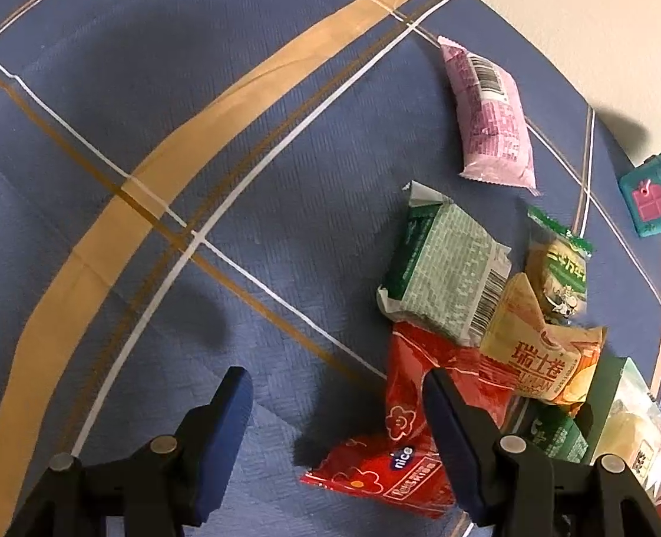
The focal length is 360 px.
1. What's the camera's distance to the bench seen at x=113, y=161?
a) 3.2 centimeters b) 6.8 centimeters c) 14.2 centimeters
c
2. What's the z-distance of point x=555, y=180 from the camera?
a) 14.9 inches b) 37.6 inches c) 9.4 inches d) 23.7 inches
c
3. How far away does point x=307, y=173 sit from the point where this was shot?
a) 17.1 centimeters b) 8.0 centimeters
a
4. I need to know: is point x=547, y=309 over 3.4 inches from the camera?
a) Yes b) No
a
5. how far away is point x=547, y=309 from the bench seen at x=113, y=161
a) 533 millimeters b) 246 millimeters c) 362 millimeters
b
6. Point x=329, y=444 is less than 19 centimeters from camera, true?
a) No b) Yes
b
